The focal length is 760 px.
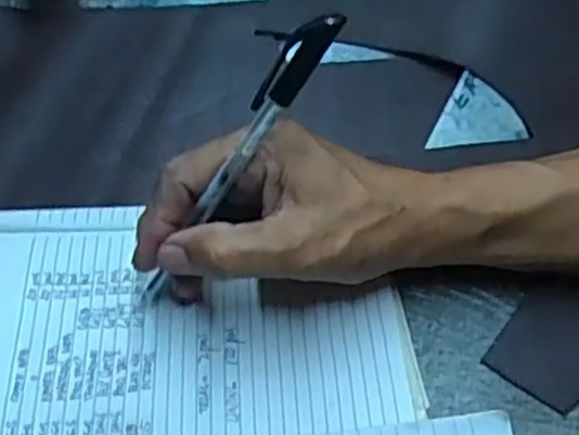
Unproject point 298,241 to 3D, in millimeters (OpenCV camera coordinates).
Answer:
(4, 10, 304)

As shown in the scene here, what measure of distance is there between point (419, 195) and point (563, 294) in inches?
3.88

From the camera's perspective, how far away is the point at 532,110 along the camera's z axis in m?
0.43

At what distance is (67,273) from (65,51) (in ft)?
0.60

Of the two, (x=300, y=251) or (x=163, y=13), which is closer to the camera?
(x=300, y=251)

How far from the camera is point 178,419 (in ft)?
1.04

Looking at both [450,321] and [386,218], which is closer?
[386,218]

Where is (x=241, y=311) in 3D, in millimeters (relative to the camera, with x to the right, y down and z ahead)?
(-22, 44, 351)

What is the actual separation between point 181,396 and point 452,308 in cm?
13.8

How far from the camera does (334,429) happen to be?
0.32 metres

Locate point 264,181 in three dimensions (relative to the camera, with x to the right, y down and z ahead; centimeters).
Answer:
(-1.1, -1.5, 31.7)

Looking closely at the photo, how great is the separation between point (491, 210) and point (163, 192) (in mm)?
142

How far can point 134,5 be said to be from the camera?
500mm

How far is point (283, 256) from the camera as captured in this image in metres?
0.30

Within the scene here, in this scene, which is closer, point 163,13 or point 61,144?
point 61,144

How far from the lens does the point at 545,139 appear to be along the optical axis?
0.42 meters

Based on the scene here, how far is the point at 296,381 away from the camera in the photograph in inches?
13.04

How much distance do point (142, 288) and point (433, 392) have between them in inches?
5.58

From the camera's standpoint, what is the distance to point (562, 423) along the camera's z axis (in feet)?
1.11

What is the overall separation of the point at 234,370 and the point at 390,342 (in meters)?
0.07

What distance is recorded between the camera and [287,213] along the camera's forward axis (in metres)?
0.31

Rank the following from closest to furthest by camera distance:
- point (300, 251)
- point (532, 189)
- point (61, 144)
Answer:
point (300, 251) < point (532, 189) < point (61, 144)

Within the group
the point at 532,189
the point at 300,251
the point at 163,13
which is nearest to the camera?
the point at 300,251
